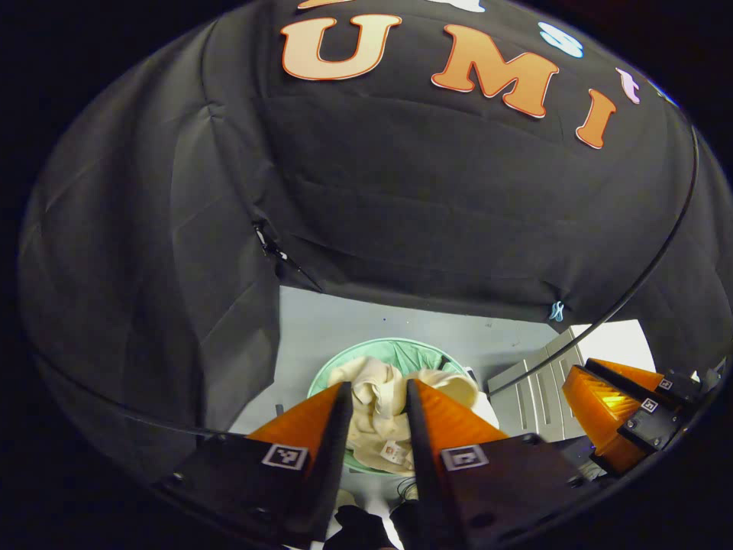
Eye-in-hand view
Q1. Point to a white cabinet.
A1. (541, 389)

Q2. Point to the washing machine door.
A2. Not visible.

Q3. How much distance lies between the point at (402, 172) and the point at (225, 427), point to point? I need it in centimetres. No need to be exact. Don't use digits.
A3. One hundred twenty-three centimetres.

Q4. Where in the image can you see the grey floor?
A4. (350, 321)

Q5. Checking: how far is the point at (529, 171) from my camera right now? I need it in centimetres. No need to be exact. Don't use digits.
A5. Fifty-six centimetres.

